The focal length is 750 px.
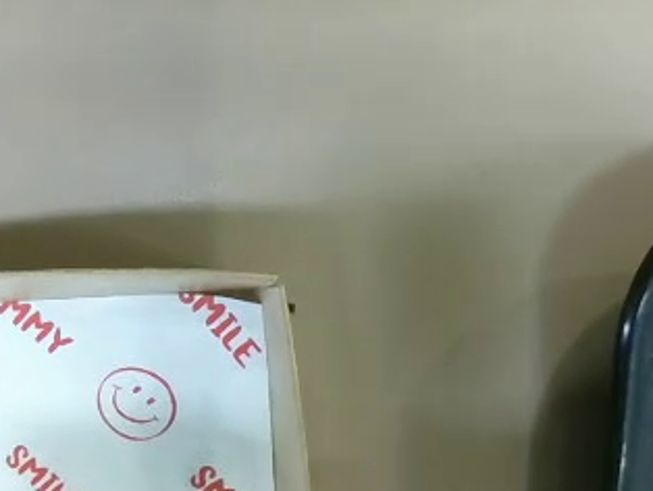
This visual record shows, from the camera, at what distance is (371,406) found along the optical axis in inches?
6.31

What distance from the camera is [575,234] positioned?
0.503 feet

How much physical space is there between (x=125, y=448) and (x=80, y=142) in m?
0.068

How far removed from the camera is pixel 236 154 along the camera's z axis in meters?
0.151

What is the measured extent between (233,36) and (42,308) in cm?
6.9

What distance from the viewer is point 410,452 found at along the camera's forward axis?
6.39 inches

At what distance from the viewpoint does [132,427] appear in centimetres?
15.8

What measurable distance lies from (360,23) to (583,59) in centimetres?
4.6

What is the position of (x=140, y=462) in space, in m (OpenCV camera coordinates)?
(-0.041, 0.048, 0.160)

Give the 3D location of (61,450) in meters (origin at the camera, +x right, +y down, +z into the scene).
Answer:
(-0.060, 0.046, 0.159)

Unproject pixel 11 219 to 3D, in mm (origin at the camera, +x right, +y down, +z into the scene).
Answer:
(-67, -7, 153)

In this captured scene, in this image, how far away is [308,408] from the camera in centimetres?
16.0

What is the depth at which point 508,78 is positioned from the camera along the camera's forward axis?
0.148 metres

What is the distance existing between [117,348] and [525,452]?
93 millimetres

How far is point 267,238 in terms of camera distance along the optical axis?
154 millimetres

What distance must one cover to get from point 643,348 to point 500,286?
0.035m

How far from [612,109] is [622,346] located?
2.01 inches

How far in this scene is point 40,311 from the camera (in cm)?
15.1
